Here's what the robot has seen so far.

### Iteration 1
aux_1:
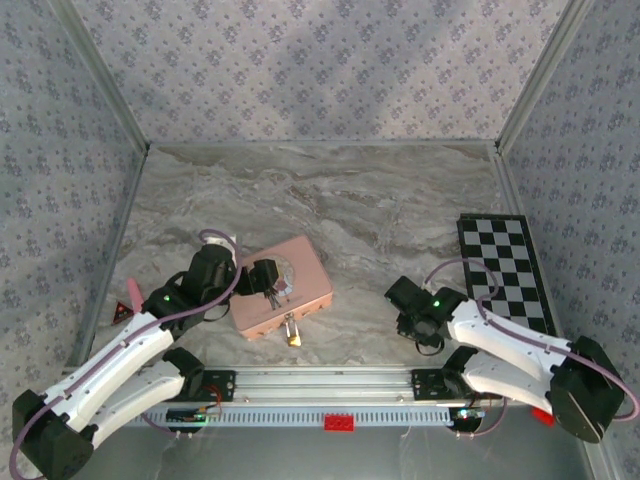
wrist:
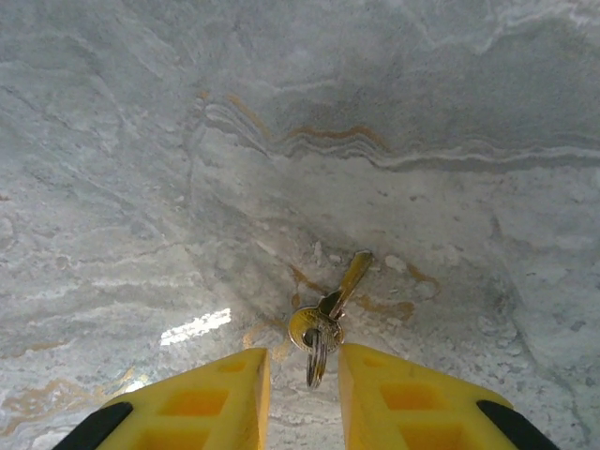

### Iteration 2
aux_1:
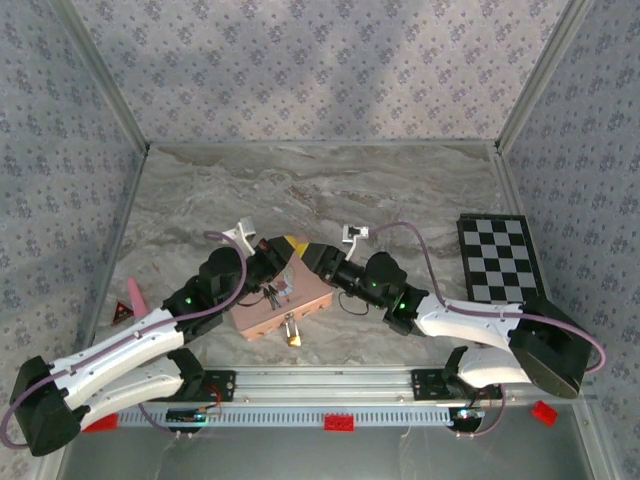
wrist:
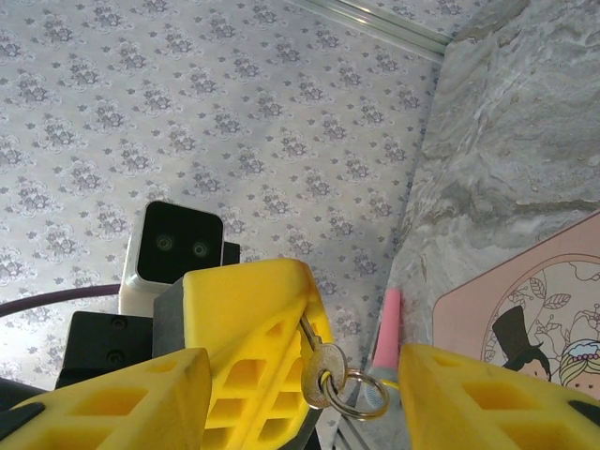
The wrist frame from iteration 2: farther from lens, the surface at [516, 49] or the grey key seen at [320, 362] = surface at [516, 49]

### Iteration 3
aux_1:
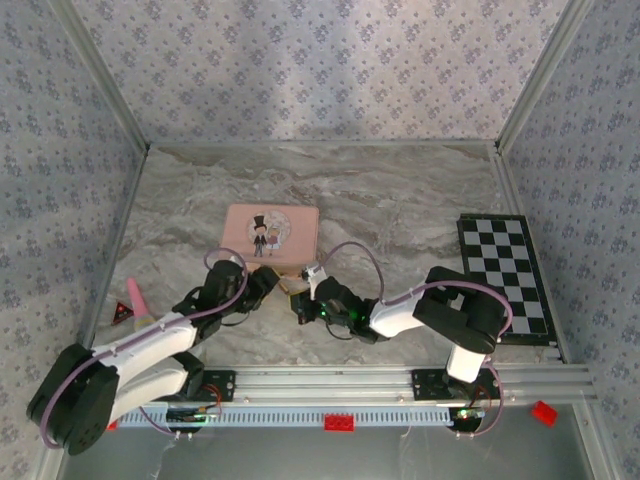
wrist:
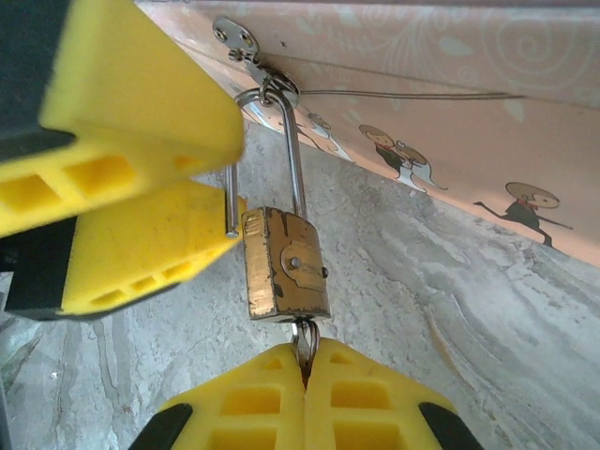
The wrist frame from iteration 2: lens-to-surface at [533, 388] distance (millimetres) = 67
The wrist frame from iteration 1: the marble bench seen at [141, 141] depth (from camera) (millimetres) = 93
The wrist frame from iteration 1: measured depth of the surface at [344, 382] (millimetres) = 86
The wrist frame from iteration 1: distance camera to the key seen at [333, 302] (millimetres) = 100
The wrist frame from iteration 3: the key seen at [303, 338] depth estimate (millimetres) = 89
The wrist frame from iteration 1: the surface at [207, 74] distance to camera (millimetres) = 87
